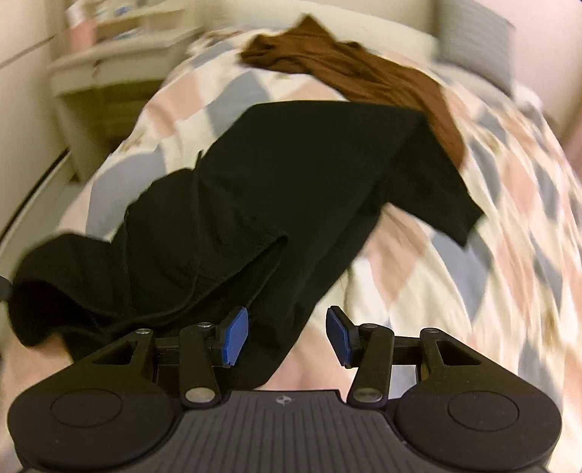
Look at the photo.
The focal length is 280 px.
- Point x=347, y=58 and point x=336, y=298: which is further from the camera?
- point x=347, y=58
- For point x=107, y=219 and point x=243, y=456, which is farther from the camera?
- point x=107, y=219
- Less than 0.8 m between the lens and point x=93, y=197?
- yes
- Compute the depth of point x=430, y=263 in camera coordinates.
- 0.35 m
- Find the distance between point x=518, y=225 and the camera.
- 0.44 m
